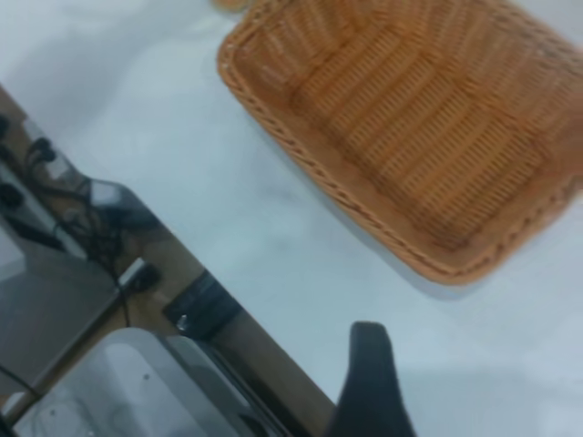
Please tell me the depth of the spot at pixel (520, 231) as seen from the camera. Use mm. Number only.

386

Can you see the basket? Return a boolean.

True

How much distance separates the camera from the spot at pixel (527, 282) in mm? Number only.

470

